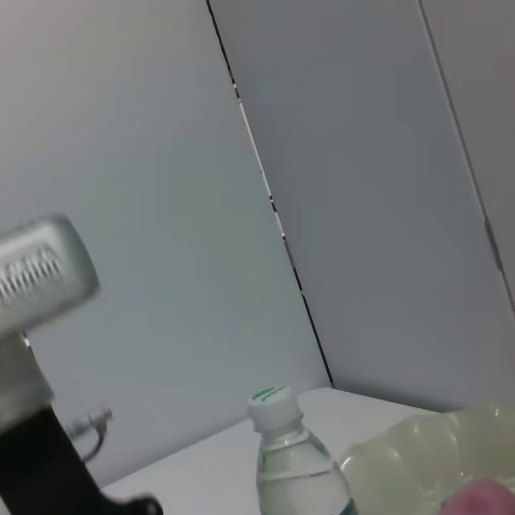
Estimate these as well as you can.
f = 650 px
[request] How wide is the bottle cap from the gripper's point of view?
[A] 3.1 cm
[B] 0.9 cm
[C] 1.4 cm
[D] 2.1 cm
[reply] A
